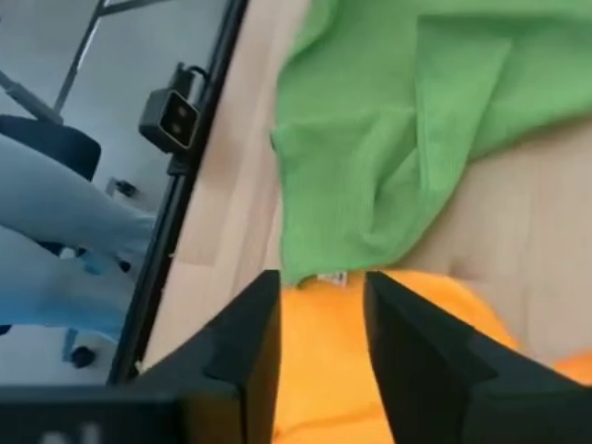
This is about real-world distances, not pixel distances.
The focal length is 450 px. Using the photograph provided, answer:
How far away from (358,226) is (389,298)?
245mm

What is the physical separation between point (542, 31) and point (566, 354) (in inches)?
9.02

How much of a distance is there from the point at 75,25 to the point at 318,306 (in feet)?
8.18

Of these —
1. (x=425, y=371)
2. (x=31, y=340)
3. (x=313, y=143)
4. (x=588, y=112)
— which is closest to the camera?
(x=425, y=371)

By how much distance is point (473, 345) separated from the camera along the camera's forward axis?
6.9cm

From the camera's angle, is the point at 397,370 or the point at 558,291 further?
the point at 558,291

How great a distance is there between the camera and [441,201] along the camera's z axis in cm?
30.4

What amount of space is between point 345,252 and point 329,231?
1.03 inches

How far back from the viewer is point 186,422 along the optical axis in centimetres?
3.7

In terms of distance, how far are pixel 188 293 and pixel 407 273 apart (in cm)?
18.4

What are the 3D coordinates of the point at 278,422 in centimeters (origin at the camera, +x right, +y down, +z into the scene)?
(-1.1, 12.3, 27.5)

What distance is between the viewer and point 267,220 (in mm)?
373

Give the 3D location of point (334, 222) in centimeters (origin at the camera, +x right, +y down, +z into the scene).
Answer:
(2.9, 0.0, 34.6)

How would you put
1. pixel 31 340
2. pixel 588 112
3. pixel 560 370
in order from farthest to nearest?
1. pixel 31 340
2. pixel 588 112
3. pixel 560 370

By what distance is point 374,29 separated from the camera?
40.5 cm

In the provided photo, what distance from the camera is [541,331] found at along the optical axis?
263mm

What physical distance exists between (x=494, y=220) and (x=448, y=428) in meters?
0.26

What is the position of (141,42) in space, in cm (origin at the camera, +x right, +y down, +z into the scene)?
(-67.9, -79.1, 196.0)

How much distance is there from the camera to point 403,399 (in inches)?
3.20

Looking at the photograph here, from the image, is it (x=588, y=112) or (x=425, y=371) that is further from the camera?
(x=588, y=112)

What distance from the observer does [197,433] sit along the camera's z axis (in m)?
0.04

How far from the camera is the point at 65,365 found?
1.50m

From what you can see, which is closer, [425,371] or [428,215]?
[425,371]
